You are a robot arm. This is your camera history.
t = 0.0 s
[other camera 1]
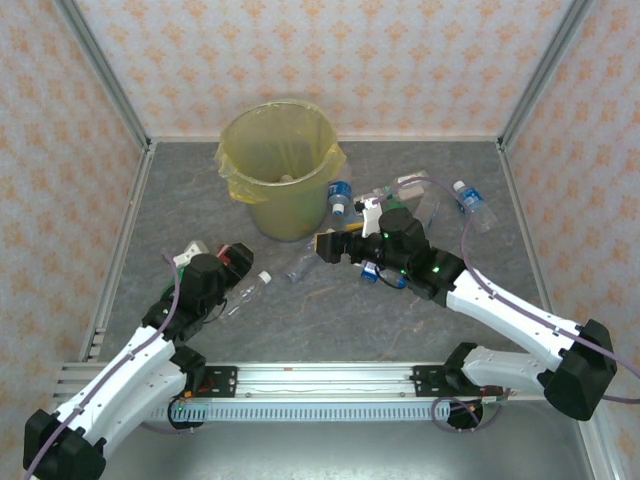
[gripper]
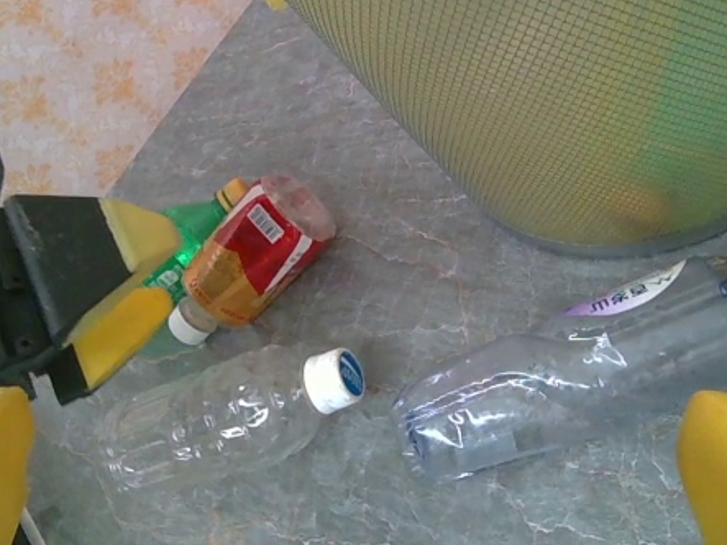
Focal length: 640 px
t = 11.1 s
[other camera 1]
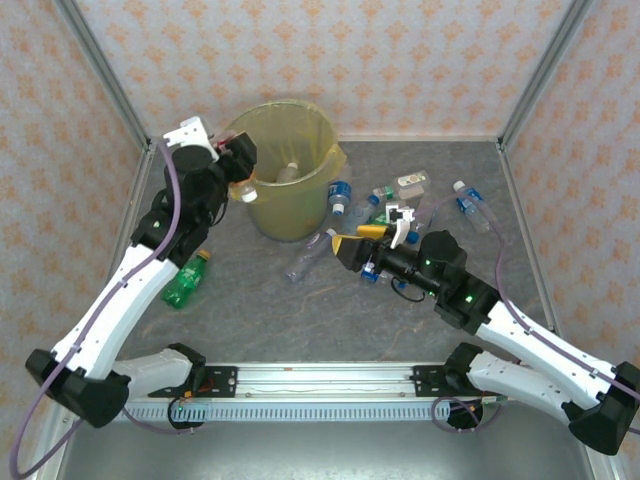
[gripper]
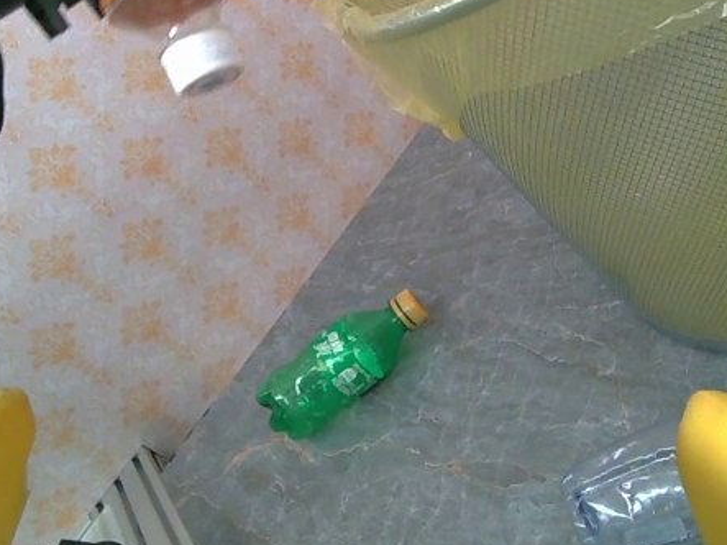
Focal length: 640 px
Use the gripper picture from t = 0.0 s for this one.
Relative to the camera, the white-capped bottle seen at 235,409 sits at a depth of 40.4 centimetres.
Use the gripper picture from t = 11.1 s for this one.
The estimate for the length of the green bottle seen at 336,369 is 16.6 centimetres.
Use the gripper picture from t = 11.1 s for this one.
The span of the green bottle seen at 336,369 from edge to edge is 6.1 centimetres.
